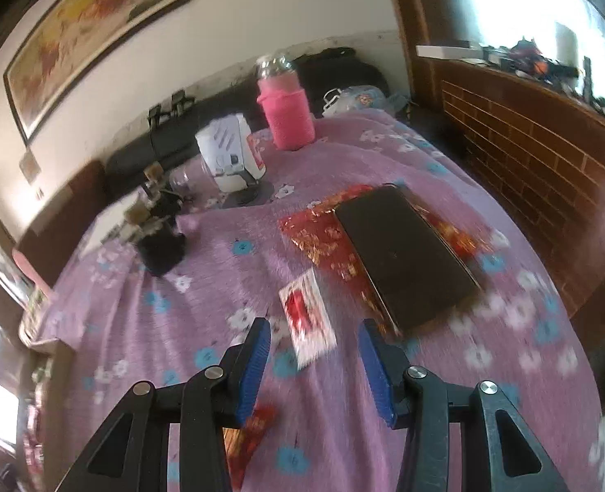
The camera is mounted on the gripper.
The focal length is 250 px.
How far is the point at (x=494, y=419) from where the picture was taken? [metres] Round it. 0.04 m.
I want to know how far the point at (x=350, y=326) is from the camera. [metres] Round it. 0.18 m.
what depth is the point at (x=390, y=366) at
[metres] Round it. 0.08 m.
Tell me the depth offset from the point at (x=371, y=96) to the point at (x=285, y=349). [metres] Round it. -0.72 m.
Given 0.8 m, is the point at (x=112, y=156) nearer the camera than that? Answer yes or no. No.
